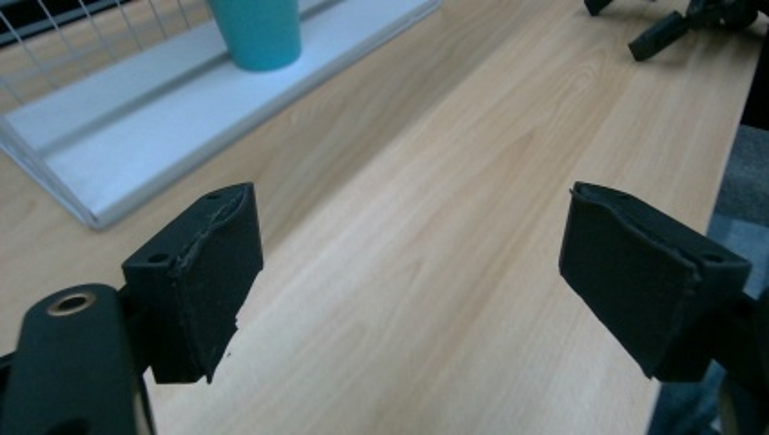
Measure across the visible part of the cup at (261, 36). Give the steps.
Real size ≈ 5.9 cm
Opposite edges: (223, 36), (300, 36)
Apparent size = 300 - 223 = 77 px
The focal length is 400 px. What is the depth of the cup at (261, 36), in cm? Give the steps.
Distance from the camera = focal length × real size / apparent size = 400 × 5.9 / 77 = 30.6 cm
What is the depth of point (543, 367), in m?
0.186
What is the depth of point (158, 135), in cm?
28.0
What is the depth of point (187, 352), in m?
0.072
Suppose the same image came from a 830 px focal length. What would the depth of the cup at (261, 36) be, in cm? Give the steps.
Distance from the camera = focal length × real size / apparent size = 830 × 5.9 / 77 = 63.6 cm
